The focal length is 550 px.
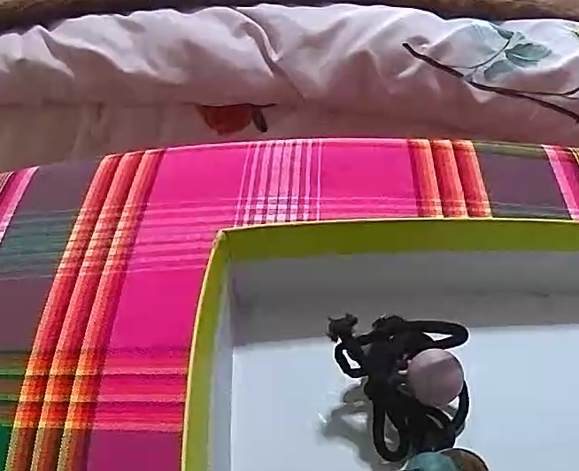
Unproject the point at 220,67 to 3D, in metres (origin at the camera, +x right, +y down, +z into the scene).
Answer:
(-0.069, -0.154, 0.483)

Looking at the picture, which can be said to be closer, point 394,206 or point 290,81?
point 394,206

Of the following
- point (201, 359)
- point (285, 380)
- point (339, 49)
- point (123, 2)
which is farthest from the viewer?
point (123, 2)

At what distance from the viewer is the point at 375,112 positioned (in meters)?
0.49

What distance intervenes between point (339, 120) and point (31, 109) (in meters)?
0.31

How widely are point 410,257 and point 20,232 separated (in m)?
0.17

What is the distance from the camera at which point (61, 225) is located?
0.22m

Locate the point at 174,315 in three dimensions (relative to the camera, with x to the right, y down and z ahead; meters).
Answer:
(-0.040, 0.026, 0.183)

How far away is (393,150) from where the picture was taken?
9.58 inches

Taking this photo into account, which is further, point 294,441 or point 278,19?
point 278,19

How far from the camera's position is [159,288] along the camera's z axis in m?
0.19

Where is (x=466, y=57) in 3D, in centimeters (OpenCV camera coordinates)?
(15.0, -16.9, 46.6)

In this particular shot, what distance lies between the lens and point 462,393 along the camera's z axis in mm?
145

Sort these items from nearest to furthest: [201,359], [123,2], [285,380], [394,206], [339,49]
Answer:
[201,359] → [285,380] → [394,206] → [339,49] → [123,2]

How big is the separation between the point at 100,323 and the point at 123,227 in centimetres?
4.7

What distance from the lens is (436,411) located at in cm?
13.6

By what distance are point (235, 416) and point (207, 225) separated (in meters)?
0.08

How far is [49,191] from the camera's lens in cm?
23.8

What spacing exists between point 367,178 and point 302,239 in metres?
0.08

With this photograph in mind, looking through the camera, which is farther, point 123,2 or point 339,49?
point 123,2

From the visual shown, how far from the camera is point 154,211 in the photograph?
222 millimetres

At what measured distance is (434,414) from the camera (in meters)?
0.14
